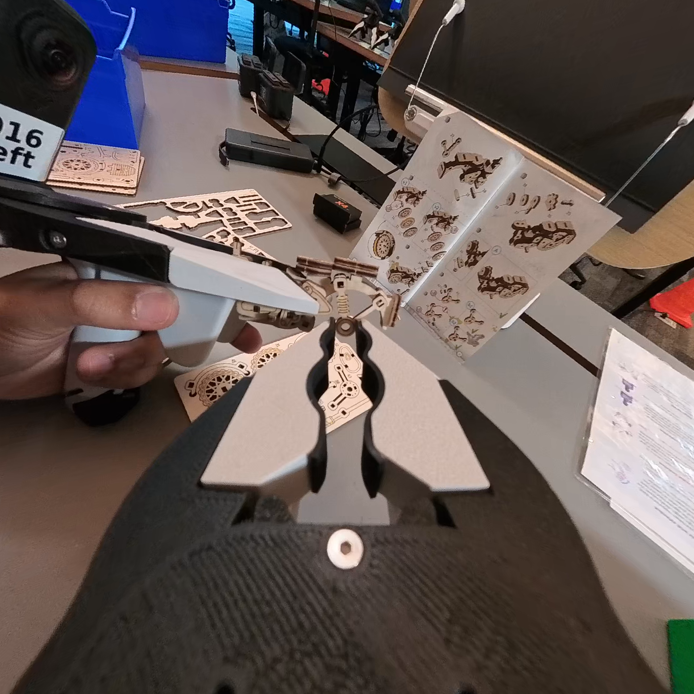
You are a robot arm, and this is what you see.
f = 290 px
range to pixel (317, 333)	4.6 inches
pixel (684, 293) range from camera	82.7 inches
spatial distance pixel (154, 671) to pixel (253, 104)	30.8 inches
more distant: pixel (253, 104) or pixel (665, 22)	pixel (253, 104)
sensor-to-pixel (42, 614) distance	5.1 inches
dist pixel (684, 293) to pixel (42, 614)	128.5 inches
